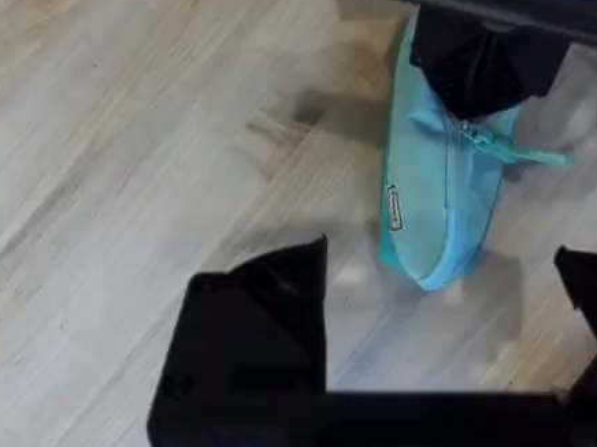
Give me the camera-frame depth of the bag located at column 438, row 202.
Roughly 32.0 cm
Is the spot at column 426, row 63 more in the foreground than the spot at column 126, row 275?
Yes
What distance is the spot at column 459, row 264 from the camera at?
Roughly 34.0 cm
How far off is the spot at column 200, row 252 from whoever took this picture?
Roughly 41.5 cm
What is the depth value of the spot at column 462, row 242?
Roughly 32.3 cm
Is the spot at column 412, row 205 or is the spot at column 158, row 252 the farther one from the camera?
The spot at column 158, row 252
